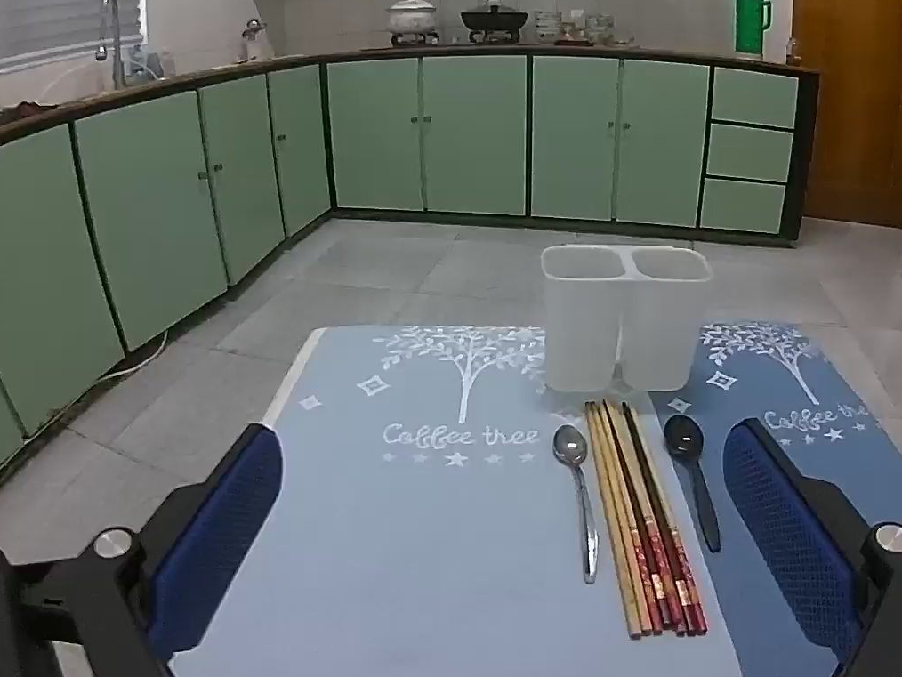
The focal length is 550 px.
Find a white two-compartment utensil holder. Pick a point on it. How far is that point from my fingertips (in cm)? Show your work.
Where the fingertips would meet: at (503, 410), depth ≈ 13.1 cm
White two-compartment utensil holder: at (624, 320), depth ≈ 47.2 cm
Forward = object depth - fingertip depth = 47.2 - 13.1 = 34.1 cm
Right of the fingertips ≈ 10.7 cm
Down from the fingertips ≈ 1.2 cm
Distance = √(forward² + right² + down²) = √(34.1² + 10.7² + 1.2²) = 35.8 cm
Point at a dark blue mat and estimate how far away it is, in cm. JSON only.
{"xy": [798, 375], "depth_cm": 50.7}
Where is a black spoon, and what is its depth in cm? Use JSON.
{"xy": [693, 478], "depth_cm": 39.0}
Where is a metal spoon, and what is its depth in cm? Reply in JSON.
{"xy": [580, 495], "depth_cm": 38.1}
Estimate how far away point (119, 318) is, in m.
1.26
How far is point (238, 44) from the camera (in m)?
2.34
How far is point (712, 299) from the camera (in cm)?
175.5
